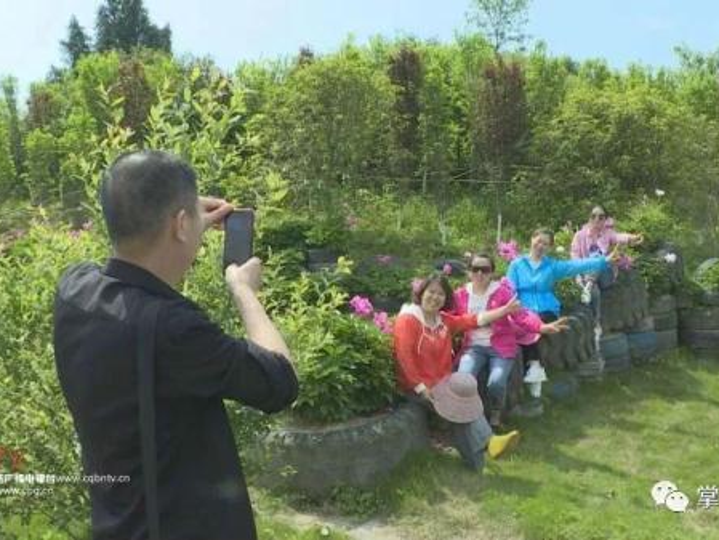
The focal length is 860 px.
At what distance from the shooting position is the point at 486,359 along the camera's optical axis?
719cm

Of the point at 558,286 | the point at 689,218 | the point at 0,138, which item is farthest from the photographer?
the point at 0,138

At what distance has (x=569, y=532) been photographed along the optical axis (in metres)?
5.13

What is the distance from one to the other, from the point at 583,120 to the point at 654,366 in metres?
8.07

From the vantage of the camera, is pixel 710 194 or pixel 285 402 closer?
pixel 285 402

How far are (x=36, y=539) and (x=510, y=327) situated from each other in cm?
421

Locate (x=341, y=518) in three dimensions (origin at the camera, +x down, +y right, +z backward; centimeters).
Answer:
(161, -11, -558)

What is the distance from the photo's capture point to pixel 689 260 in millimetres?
13848

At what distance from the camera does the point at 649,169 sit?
53.2ft

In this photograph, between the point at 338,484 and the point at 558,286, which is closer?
the point at 338,484

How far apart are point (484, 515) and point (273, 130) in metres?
11.1

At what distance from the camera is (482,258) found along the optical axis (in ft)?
23.8

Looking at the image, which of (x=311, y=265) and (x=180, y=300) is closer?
(x=180, y=300)

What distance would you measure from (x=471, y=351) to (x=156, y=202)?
542 cm

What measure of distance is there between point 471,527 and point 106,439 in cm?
387

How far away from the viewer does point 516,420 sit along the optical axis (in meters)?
7.51

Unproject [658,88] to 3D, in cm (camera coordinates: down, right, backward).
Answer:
(-482, 798, -2311)

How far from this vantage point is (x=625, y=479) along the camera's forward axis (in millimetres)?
6423

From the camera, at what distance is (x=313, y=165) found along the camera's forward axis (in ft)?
50.3

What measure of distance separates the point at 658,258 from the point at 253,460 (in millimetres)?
7647

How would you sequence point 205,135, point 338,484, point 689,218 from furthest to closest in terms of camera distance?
point 689,218
point 338,484
point 205,135

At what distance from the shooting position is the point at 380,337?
647 centimetres

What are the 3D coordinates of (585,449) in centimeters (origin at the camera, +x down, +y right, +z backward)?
(147, 185, -708)
